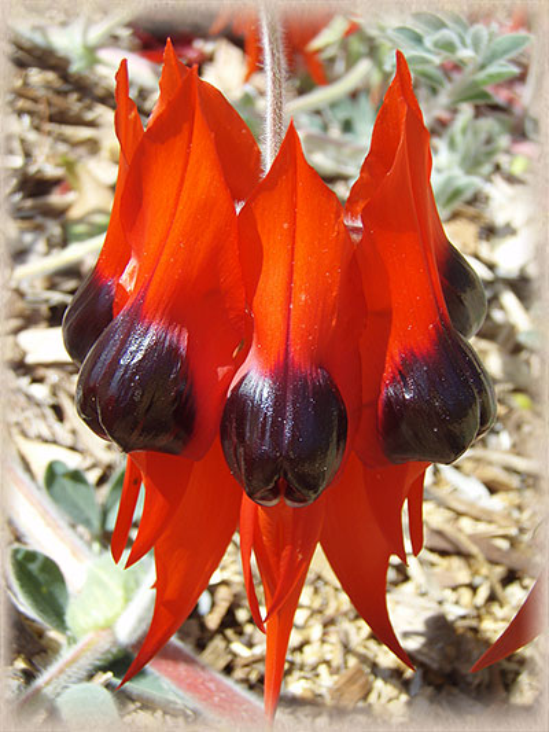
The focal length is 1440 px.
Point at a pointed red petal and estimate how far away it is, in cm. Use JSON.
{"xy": [411, 302], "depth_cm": 18.9}
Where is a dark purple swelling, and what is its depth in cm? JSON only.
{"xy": [137, 386], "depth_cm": 18.7}
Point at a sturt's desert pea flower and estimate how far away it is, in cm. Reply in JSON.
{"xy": [272, 356], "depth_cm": 18.6}
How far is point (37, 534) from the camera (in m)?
0.279
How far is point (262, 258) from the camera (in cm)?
18.6
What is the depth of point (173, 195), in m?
0.186
